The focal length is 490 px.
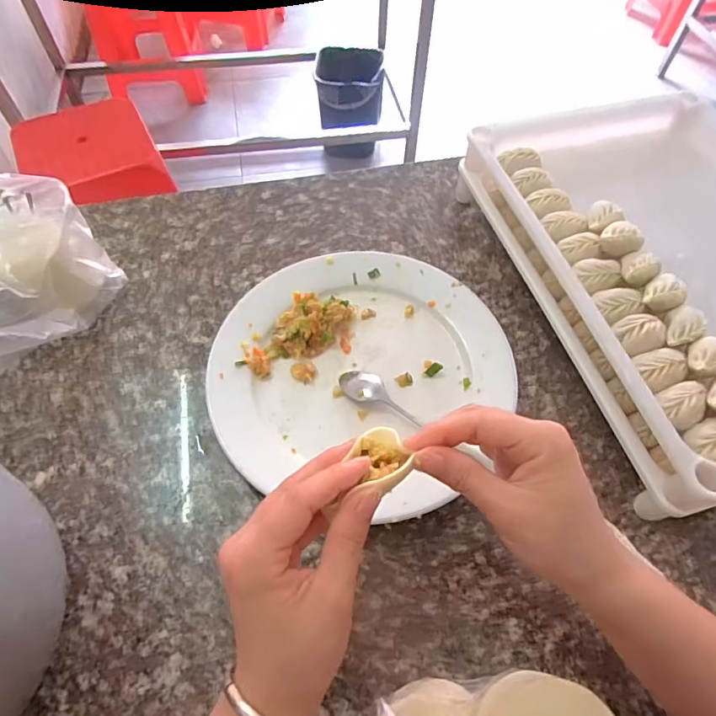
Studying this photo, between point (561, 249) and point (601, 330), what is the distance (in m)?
0.082

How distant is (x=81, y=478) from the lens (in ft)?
1.245

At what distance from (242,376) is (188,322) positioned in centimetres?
9.4

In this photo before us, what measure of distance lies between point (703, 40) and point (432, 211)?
2.068 metres

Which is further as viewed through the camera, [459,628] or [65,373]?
[65,373]

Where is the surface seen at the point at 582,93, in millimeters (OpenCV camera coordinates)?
(1040, -1227, 2268)

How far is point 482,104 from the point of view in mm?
2557

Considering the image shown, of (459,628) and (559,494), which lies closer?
(559,494)

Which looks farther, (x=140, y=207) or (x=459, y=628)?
(x=140, y=207)

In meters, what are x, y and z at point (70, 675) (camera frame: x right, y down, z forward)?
(-0.184, 0.203, 0.313)

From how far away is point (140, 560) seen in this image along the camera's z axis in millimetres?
349

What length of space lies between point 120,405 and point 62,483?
0.235 feet

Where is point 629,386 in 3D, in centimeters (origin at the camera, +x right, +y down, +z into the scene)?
(18.7, 1.9, 33.7)

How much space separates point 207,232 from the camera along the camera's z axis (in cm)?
51.4

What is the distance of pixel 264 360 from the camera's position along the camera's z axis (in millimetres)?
412

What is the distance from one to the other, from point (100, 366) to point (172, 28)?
1716 mm

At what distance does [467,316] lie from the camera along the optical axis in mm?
438

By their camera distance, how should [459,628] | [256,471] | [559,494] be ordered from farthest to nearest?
1. [256,471]
2. [459,628]
3. [559,494]

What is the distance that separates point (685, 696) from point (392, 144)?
1789 mm

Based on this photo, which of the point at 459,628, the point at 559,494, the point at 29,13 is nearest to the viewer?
the point at 559,494

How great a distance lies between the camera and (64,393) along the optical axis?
1.365 ft

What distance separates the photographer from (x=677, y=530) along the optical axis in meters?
0.361

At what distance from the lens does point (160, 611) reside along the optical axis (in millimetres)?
333
